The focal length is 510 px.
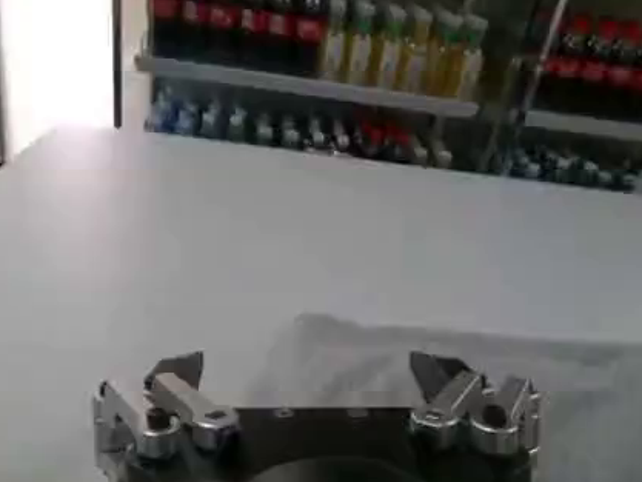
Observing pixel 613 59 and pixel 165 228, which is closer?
pixel 165 228

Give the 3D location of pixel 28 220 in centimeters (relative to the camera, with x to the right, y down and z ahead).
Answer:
(-22.3, -1.5, 36.8)

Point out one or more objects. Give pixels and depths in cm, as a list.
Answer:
- shirt [587,410]: 29.9 cm

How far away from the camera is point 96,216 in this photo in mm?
394

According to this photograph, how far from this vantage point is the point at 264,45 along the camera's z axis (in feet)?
4.153

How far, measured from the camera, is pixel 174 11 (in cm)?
119.4

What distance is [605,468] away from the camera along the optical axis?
0.262 m

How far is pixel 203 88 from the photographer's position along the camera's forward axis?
4.878 feet

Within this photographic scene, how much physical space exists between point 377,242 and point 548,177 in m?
1.229

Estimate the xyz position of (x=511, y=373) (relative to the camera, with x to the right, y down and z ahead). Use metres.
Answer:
(0.115, 0.081, 0.319)

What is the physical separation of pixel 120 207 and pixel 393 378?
0.263 m

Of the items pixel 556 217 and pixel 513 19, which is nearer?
pixel 556 217

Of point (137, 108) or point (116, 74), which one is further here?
point (137, 108)

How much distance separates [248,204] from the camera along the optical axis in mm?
459

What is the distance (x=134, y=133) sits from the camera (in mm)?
566

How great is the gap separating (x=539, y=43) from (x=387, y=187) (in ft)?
2.843

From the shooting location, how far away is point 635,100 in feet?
4.749

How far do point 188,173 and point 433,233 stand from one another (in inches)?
9.54
